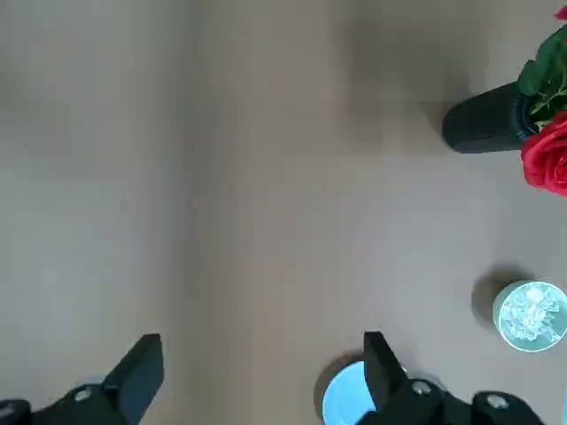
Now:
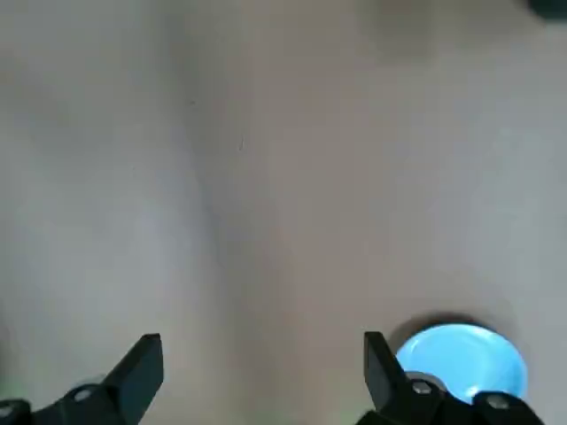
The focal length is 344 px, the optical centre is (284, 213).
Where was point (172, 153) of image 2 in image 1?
[165, 187]
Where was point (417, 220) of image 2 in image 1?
[359, 272]
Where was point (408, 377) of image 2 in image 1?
on the gripper
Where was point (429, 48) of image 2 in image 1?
[381, 147]
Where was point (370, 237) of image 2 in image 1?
[322, 281]
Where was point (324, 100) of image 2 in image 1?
[302, 169]
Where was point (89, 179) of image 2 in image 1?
[74, 196]
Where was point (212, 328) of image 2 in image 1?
[167, 351]
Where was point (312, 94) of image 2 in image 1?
[293, 162]
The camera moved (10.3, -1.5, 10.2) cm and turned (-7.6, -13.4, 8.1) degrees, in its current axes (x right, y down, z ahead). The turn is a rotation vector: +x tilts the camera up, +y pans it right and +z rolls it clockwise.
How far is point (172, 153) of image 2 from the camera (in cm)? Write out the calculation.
Match in image 1: (165, 187)
Lens distortion: small
With the camera's turn undone = (165, 187) rotated by (7.6, 13.4, -8.1) degrees = (243, 154)
Disparity in x = 243 − 172 = 71 px
Pixels from centre = 243 − 284 = -41 px
Depth = (focal length × move right − pixels from centre × move ahead) ÷ disparity = (344 × 10.3 − (-41) × 10.2) ÷ 71 = (3543.2 − (-418.2)) ÷ 71 = 3961.4 ÷ 71 = 55.8 cm
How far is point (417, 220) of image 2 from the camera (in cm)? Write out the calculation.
Match in image 1: (359, 272)
Lens distortion: small
With the camera's turn undone = (359, 272) rotated by (7.6, 13.4, -8.1) degrees = (453, 211)
Disparity in x = 453 − 417 = 36 px
Pixels from centre = 453 − 284 = 169 px
Depth = (focal length × move right − pixels from centre × move ahead) ÷ disparity = (344 × 10.3 − 169 × 10.2) ÷ 36 = (3543.2 − 1723.8) ÷ 36 = 1819.4 ÷ 36 = 50.5 cm
